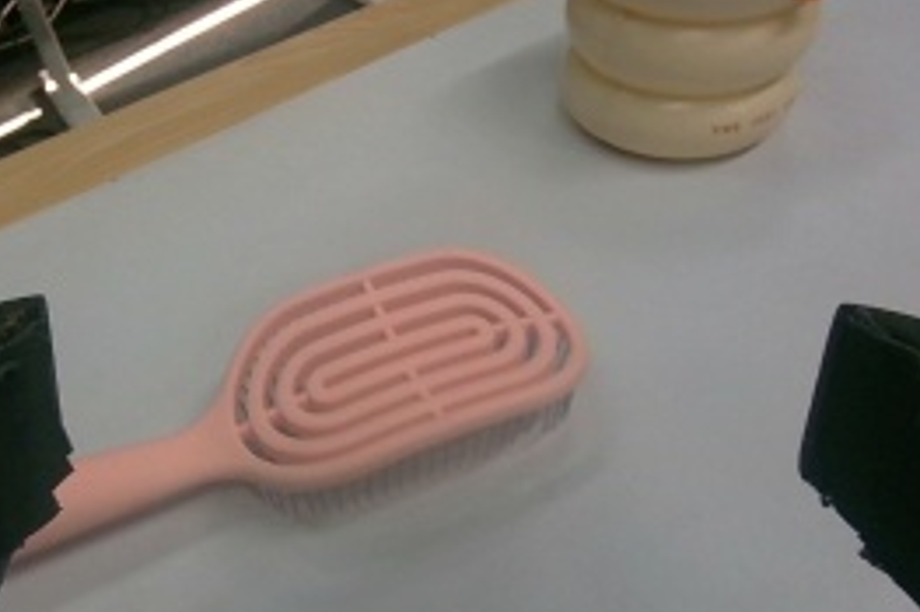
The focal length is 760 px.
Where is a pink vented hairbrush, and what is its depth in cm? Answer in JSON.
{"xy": [414, 365], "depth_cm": 23.1}
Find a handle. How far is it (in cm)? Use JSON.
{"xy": [127, 480], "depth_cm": 22.4}
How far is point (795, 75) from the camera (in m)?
0.321
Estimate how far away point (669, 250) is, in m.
0.297
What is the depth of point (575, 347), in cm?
23.4
